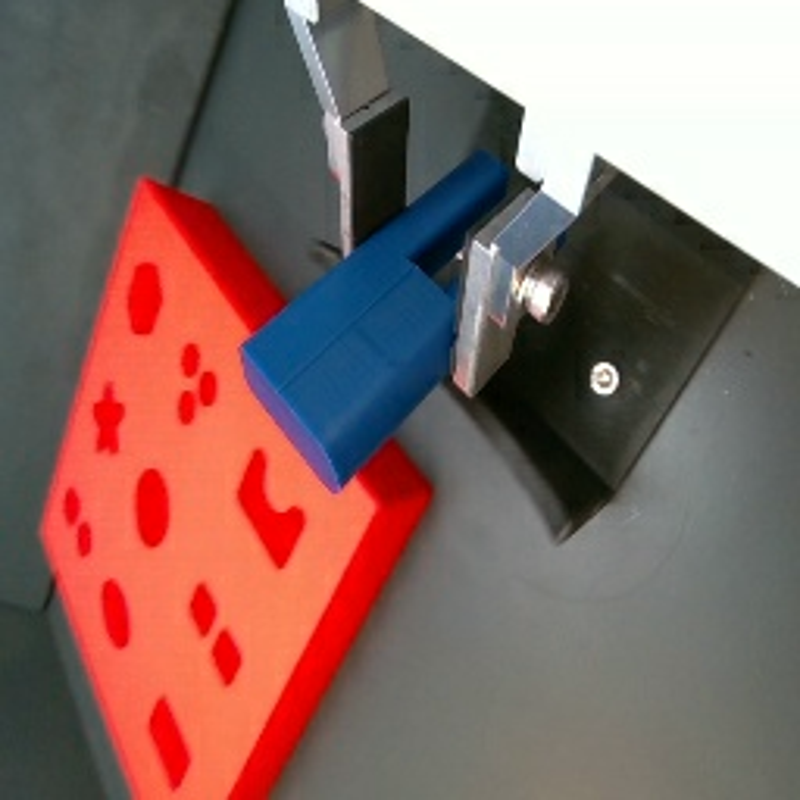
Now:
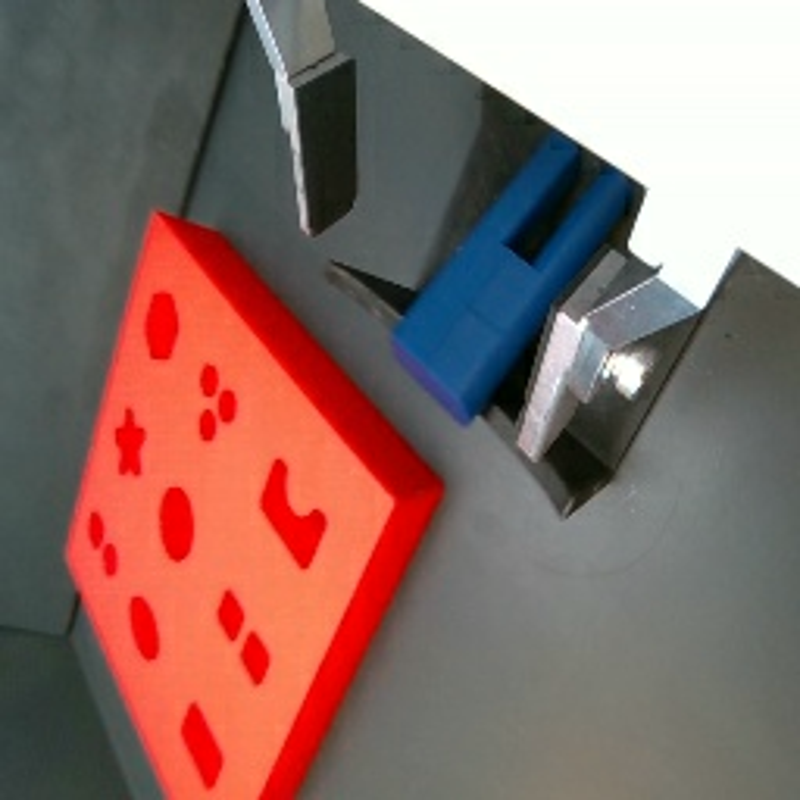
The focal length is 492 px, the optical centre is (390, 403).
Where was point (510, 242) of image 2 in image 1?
moved
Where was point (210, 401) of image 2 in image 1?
[191, 382]
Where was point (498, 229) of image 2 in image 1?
moved
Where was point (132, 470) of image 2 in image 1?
[110, 447]
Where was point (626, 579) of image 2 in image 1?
[623, 607]
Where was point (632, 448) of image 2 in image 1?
[636, 467]
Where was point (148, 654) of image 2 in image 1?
[119, 641]
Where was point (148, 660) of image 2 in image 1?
[119, 647]
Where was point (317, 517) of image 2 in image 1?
[295, 514]
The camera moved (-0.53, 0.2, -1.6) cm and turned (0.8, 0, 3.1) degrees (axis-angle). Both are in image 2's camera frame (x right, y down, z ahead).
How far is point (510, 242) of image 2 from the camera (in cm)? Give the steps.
Match in image 1: it moved, so can't triangulate
Estimated depth ≈ 19.4 cm
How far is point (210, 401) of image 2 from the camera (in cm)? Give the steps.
Match in image 1: (191, 382)
Lens distortion: small
Without the rotation = (191, 382) rotated by (-0.8, 0, -3.1) degrees = (190, 400)
Shift in x = 190 - 210 = -20 px
Pixels from centre = 190 - 390 = -200 px
Depth = (focal length × move right - pixels from centre × move ahead) / shift = (492 × (-0.53) - (-200) × (-1.6)) / (-20) = (-260.76 - 320) / (-20) = -580.76 / (-20) = 29.0 cm
